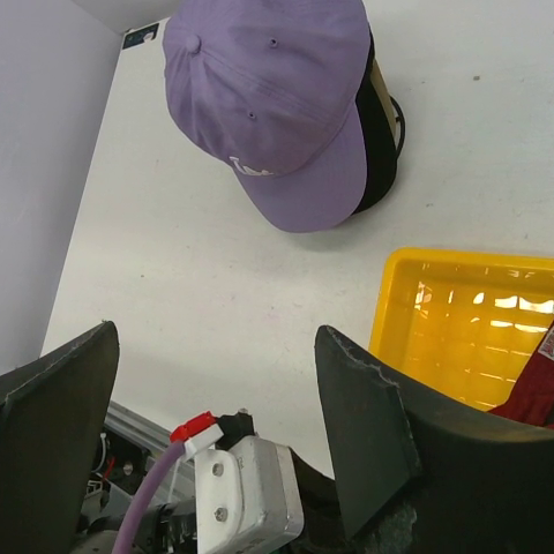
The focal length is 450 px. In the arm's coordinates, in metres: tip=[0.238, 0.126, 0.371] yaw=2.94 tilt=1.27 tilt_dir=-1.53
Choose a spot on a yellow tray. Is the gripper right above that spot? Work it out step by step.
Yellow tray: pixel (463, 317)
Spot straight below the gripper: (468, 392)
Error right in the image ~ 0.006 m
Error up in the image ~ 0.071 m
Image right, in the arm's axes = (cos(yaw), sin(yaw)) = (cos(2.94), sin(2.94)) = (-0.980, 0.200)
Image up, in the arm's axes = (-sin(yaw), cos(yaw)) = (-0.200, -0.980)
Move = error right * image right + error up * image up = 0.006 * (-0.980, 0.200) + 0.071 * (-0.200, -0.980) = (-0.020, -0.068) m
New position = tip + move = (0.238, 0.126) + (-0.020, -0.068) = (0.218, 0.058) m
Distance to move = sqrt((-0.020)**2 + (-0.068)**2) = 0.071 m
Lined up (within 0.02 m)? 0.071 >= 0.02, so no
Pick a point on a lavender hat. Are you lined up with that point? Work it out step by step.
Lavender hat: pixel (263, 74)
Spot straight below the gripper: (468, 392)
Error right in the image ~ -0.066 m
Error up in the image ~ 0.235 m
Image right, in the arm's axes = (cos(yaw), sin(yaw)) = (cos(2.94), sin(2.94)) = (-0.980, 0.200)
Image up, in the arm's axes = (-sin(yaw), cos(yaw)) = (-0.200, -0.980)
Move = error right * image right + error up * image up = -0.066 * (-0.980, 0.200) + 0.235 * (-0.200, -0.980) = (0.018, -0.243) m
New position = tip + move = (0.238, 0.126) + (0.018, -0.243) = (0.256, -0.117) m
Distance to move = sqrt(0.018**2 + (-0.243)**2) = 0.244 m
Lined up (within 0.02 m)? 0.244 >= 0.02, so no
